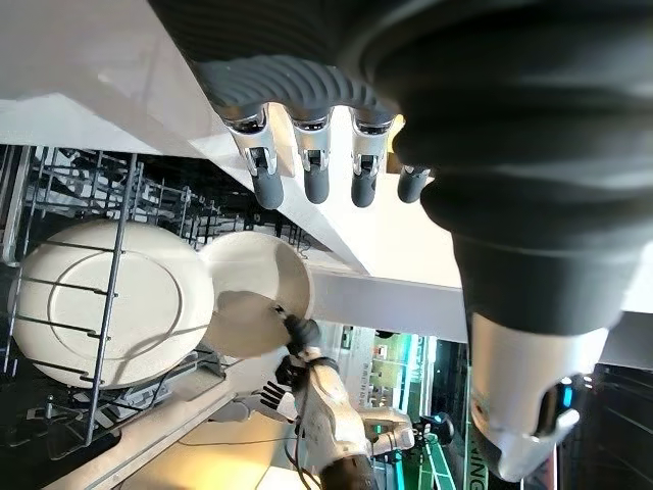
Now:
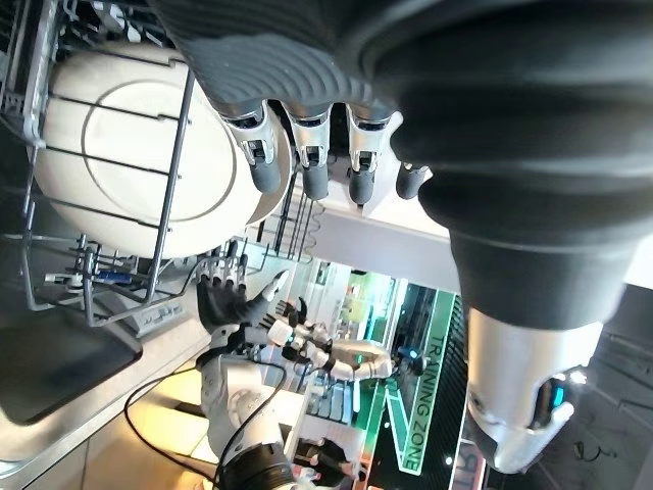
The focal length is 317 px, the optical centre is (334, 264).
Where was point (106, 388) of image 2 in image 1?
[80, 474]
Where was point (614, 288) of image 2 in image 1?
on the gripper
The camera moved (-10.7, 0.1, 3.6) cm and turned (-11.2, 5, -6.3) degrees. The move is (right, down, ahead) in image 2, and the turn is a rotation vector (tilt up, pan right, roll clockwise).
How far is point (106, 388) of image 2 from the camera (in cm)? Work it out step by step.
In image 1: (80, 474)
Lens distortion: small
With the camera's turn undone = (80, 474) rotated by (11.2, -5, 6.3) degrees = (41, 378)
Shift in x = 41 − 106 = -65 px
Pixels from centre = 41 − 334 = -293 px
Depth = (focal length × move right − pixels from centre × move ahead) ÷ shift = (317 × (-10.7) − (-293) × 3.6) ÷ (-65) = (-3391.9 − (-1054.8)) ÷ (-65) = -2337.1 ÷ (-65) = 36.0 cm
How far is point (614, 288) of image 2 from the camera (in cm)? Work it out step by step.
In image 1: it moves with the camera, so can't triangulate
Estimated depth ≈ 6.3 cm
